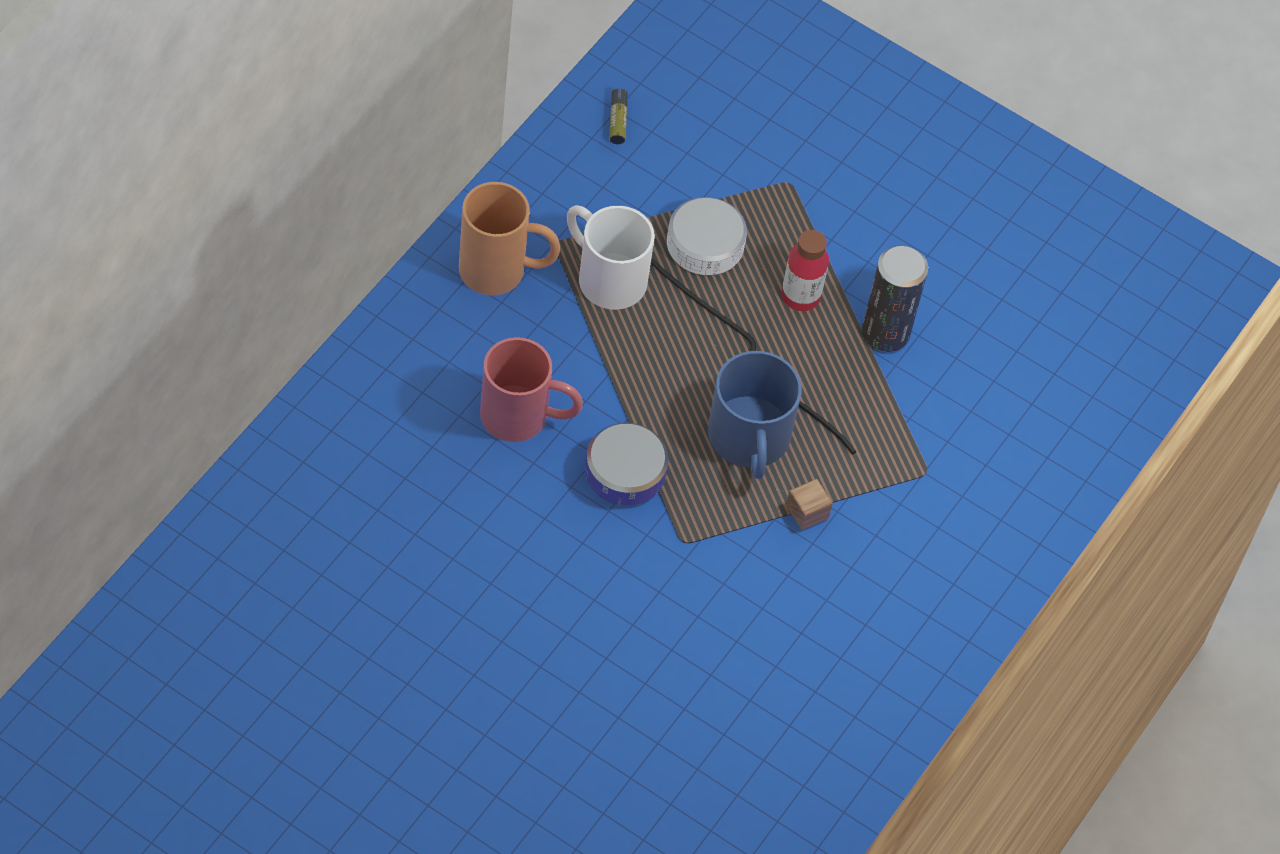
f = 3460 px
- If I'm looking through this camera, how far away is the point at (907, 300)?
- About 3.63 m
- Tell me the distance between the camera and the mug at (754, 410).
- About 3.66 m
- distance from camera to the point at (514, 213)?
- About 3.69 m
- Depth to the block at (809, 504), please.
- About 3.57 m
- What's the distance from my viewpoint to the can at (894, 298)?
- About 3.63 m
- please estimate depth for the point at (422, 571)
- About 3.53 m
